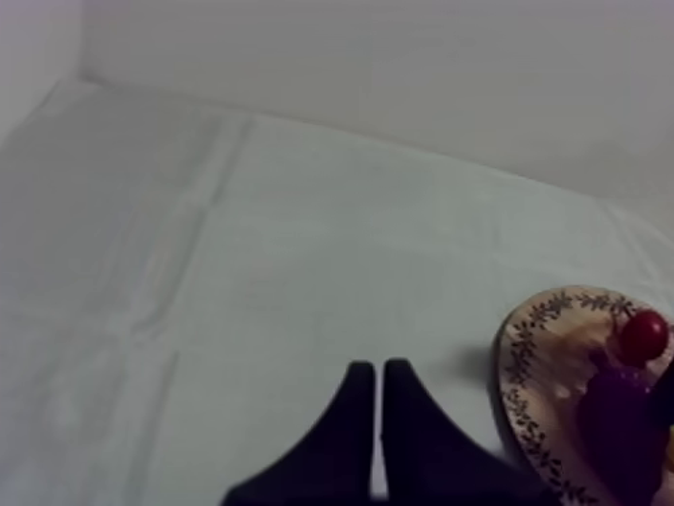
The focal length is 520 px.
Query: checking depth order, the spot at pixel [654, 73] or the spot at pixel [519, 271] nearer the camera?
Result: The spot at pixel [519, 271].
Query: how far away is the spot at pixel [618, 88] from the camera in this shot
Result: Roughly 63.3 cm.
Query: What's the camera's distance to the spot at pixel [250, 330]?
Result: Roughly 36.8 cm.
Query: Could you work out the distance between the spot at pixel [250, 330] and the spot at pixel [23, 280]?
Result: Roughly 18.5 cm.
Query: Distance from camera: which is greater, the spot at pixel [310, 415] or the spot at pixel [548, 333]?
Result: The spot at pixel [548, 333].
